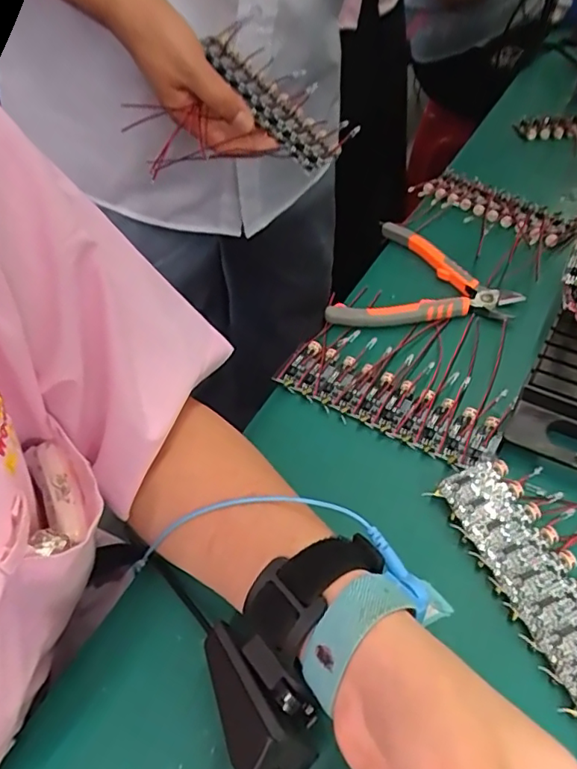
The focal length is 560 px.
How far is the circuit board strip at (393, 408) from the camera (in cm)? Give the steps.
Opposite edges: (299, 351), (498, 439)
Real size: about 15.4 cm
Apparent size = sqrt((498 - 299)^2 + (439 - 351)^2) = 218 px
Distance from the camera = focal length * real size / apparent size = 560 * 15.4 / 218 = 39.6 cm
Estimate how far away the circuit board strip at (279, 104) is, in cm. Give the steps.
Opposite edges: (201, 41), (335, 157)
Real size: about 15.5 cm
Apparent size = sqrt((335 - 201)^2 + (157 - 41)^2) = 177 px
Distance from the camera = focal length * real size / apparent size = 560 * 15.5 / 177 = 49.0 cm
